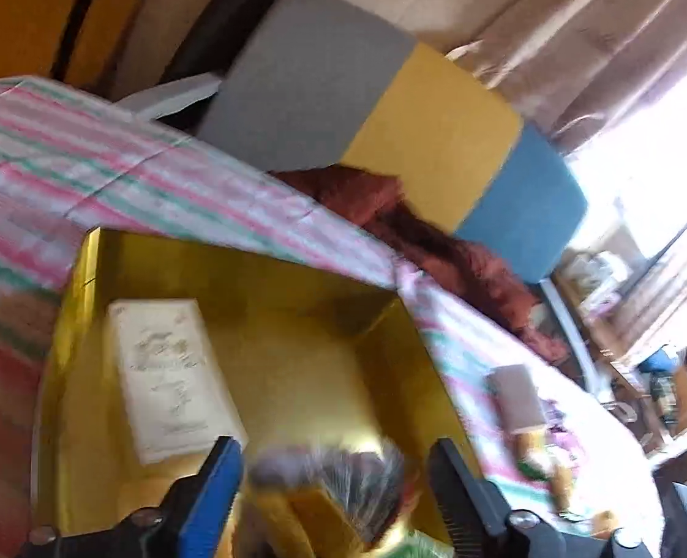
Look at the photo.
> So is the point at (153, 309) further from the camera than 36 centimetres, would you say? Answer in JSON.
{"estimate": false}
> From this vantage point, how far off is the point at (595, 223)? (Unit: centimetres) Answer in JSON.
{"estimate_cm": 133.8}
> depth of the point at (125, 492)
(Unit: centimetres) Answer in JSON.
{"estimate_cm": 11.9}
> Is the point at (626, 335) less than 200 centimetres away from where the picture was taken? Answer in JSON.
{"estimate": true}
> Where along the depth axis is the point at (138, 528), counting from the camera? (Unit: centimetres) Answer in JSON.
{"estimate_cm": 6.0}
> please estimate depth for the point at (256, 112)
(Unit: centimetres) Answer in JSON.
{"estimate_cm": 89.2}
